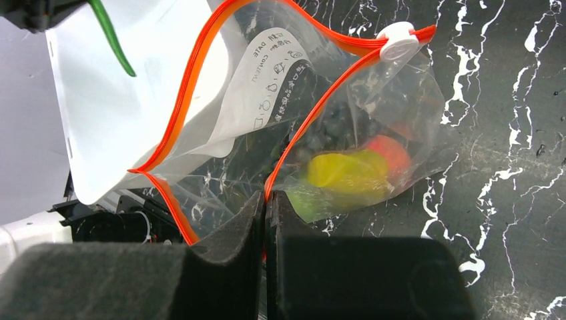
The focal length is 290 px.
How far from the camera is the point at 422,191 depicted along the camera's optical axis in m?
0.326

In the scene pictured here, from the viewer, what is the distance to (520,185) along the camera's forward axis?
0.283 meters

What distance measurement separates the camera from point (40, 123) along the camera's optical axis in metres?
0.623

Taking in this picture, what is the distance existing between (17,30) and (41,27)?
303 mm

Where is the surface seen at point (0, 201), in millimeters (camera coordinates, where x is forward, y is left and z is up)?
(607, 599, -81)

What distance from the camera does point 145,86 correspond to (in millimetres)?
592

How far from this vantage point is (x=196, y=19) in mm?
534

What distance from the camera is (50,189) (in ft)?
2.225

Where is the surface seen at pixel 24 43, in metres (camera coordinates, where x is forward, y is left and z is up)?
(0.564, 0.510, 0.237)

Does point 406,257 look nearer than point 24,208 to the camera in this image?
Yes

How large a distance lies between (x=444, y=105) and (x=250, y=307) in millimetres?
324

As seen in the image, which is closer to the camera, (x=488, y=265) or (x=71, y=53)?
(x=488, y=265)

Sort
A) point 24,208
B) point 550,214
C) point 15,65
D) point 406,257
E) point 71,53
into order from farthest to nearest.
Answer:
1. point 24,208
2. point 15,65
3. point 71,53
4. point 550,214
5. point 406,257

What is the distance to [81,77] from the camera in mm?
507

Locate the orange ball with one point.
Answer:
[390,152]

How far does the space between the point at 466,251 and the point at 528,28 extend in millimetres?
238

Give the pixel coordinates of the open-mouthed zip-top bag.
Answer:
[267,74]

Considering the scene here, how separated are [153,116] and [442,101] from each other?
0.502 m

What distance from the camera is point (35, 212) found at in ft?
2.178
